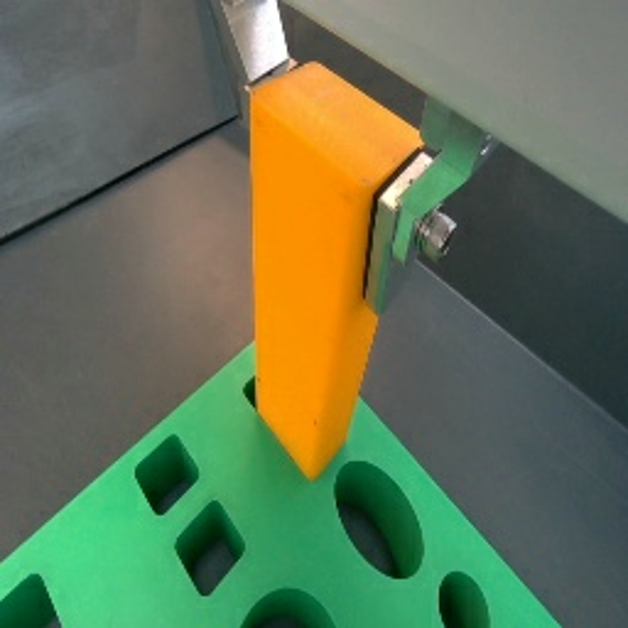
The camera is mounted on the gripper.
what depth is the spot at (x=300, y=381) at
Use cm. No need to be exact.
I'd estimate 17cm.
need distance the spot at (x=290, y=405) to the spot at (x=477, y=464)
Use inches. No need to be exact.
Around 7in, point to point.
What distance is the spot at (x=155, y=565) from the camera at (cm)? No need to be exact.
18cm.
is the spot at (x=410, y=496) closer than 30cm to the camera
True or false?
true
